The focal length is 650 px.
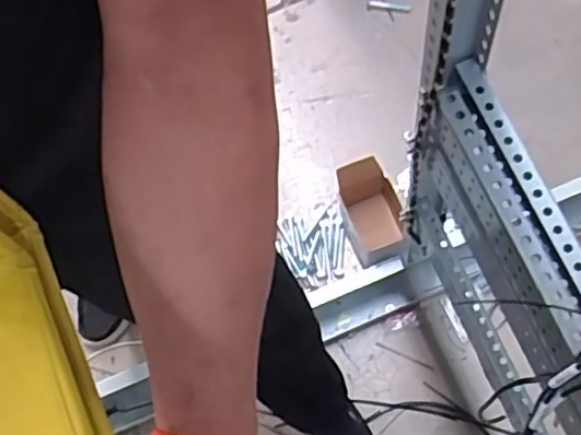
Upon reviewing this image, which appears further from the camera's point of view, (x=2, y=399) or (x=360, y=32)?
(x=360, y=32)

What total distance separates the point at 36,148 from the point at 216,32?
0.160m

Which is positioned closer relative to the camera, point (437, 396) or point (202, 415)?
point (202, 415)

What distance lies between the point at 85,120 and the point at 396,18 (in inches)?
43.48

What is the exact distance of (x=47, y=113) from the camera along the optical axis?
1.316 ft

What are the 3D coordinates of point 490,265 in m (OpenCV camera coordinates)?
(0.213, 0.051, 0.667)

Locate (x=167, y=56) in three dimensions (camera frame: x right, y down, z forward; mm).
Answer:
(-49, -65, 307)

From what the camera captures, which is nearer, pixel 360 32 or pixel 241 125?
pixel 241 125

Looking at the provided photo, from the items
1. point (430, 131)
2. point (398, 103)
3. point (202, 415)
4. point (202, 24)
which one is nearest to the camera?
point (202, 24)

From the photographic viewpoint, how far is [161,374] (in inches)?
13.46

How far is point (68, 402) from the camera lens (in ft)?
1.156

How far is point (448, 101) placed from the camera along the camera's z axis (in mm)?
659

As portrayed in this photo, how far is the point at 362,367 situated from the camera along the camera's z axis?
1129 mm

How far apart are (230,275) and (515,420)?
0.618 m

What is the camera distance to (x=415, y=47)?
136.9 cm

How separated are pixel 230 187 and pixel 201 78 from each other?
0.048 meters

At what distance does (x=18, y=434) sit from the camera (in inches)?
13.66

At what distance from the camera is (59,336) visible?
1.235 ft

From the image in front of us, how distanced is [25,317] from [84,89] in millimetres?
132

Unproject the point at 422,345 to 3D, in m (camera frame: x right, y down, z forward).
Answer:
(0.241, 0.233, 1.132)

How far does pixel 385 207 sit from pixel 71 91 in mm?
884

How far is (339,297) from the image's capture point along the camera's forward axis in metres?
1.178

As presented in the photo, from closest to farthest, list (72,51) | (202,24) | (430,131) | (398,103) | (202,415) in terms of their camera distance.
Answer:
(202,24) → (202,415) → (72,51) → (430,131) → (398,103)
